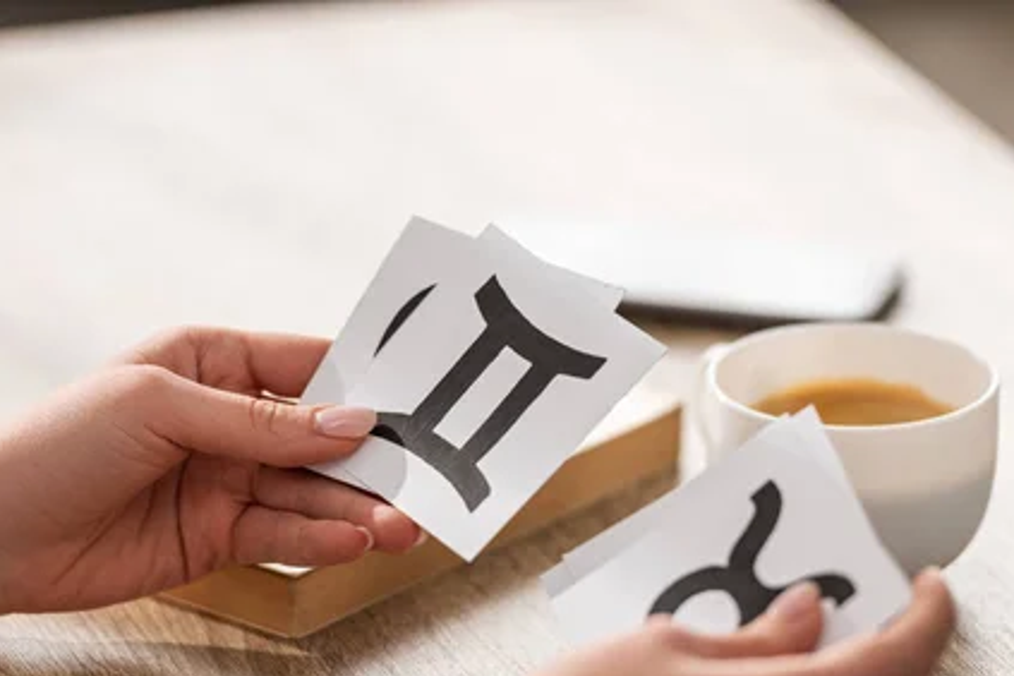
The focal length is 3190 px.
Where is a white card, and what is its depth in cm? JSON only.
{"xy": [739, 547], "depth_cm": 93.9}
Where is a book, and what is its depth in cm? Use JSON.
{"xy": [387, 576], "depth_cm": 105.8}
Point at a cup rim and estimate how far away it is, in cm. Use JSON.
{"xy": [852, 332], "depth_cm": 105.8}
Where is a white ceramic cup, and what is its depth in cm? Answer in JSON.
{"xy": [876, 459], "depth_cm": 98.8}
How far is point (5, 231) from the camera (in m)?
1.406
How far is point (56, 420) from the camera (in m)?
1.026
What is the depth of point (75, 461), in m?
1.025
